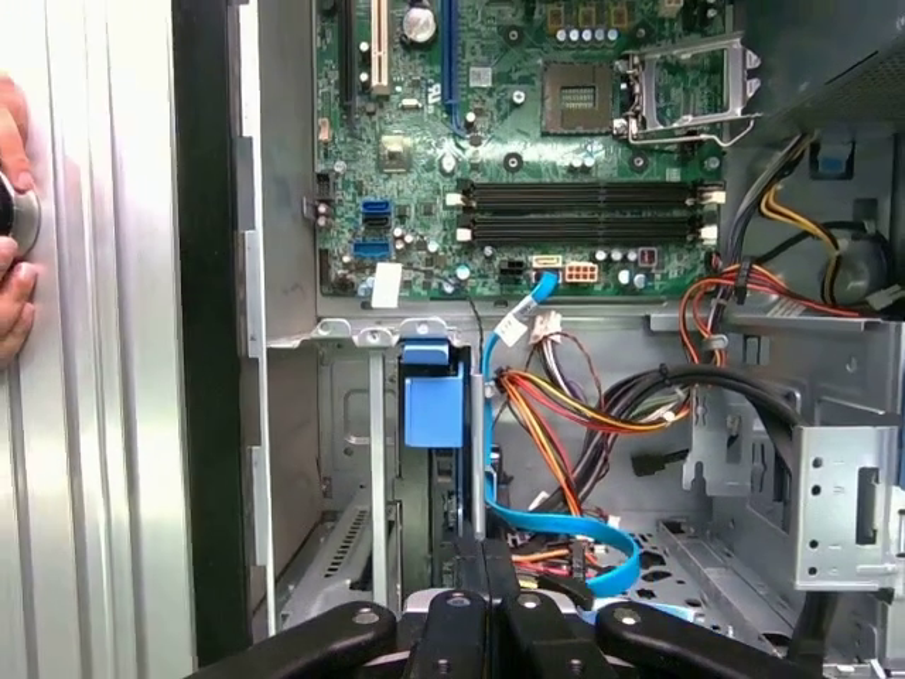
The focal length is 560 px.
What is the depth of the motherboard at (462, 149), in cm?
33.8
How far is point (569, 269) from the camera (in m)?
0.334
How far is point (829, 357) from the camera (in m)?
0.235
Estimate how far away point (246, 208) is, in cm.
19.4
